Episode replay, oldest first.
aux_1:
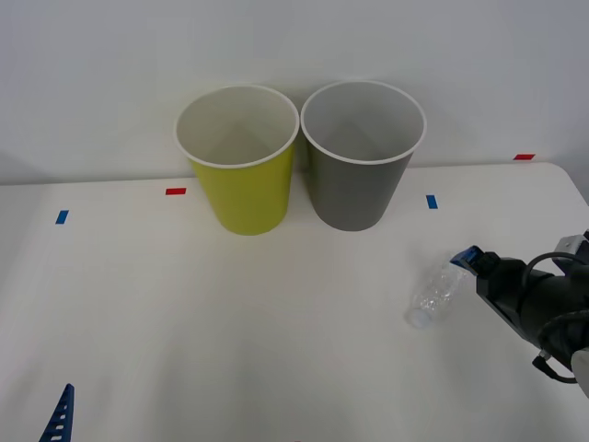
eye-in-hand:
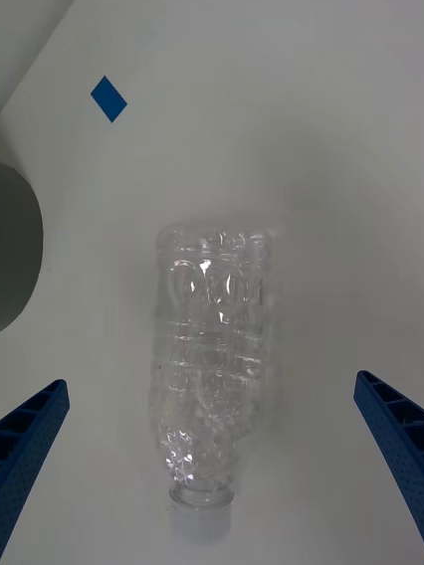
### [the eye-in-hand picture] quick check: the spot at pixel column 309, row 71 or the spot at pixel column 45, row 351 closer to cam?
the spot at pixel column 309, row 71

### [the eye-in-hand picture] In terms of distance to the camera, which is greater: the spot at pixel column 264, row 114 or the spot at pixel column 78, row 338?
the spot at pixel column 78, row 338

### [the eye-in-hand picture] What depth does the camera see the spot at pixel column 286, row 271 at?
23 cm

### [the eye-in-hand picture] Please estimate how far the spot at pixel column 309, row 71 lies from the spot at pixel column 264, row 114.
4 cm

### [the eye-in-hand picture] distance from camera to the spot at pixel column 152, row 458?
26 cm

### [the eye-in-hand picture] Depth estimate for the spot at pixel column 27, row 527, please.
30 cm

